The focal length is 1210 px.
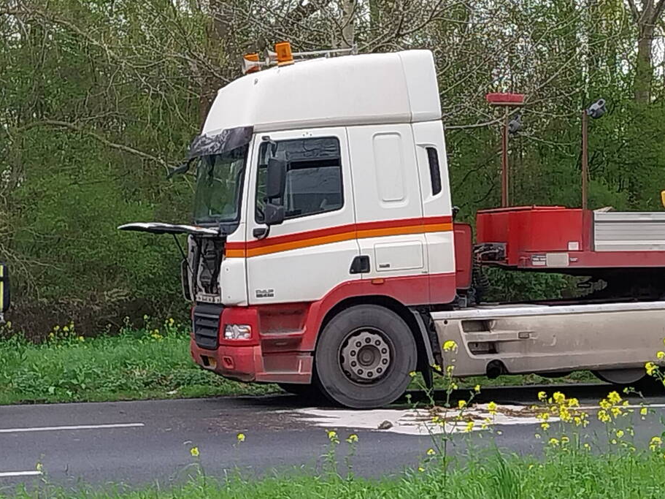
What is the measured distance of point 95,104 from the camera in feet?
58.7

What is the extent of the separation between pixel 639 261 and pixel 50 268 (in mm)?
9425

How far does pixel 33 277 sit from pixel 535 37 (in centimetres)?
792

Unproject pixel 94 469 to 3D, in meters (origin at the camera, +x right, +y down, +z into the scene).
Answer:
(-1.62, 1.49, 8.23)

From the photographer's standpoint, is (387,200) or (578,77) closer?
(387,200)

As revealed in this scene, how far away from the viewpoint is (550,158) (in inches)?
753

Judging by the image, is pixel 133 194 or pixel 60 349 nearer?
pixel 60 349

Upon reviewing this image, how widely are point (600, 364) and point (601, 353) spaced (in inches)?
4.0

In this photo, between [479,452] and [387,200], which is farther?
[387,200]

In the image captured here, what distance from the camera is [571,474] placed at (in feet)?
20.0

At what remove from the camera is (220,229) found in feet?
35.9

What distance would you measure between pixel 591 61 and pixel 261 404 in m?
9.28

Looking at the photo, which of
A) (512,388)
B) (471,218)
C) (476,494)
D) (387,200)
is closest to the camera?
(476,494)

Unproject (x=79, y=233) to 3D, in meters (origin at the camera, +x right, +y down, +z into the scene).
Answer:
(-3.70, -0.24, 17.77)

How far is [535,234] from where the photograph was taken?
11.6 metres

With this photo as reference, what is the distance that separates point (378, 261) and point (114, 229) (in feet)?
25.7

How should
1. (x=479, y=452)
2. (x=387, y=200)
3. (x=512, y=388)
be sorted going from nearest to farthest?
(x=479, y=452) < (x=387, y=200) < (x=512, y=388)

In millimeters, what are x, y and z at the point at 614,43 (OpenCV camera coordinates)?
(4449, -3242, 18992)

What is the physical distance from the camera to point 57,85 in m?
17.8

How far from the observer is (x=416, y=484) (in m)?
6.29

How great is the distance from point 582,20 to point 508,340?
7512 millimetres

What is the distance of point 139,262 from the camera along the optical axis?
1808 centimetres

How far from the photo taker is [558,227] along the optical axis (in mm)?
11544
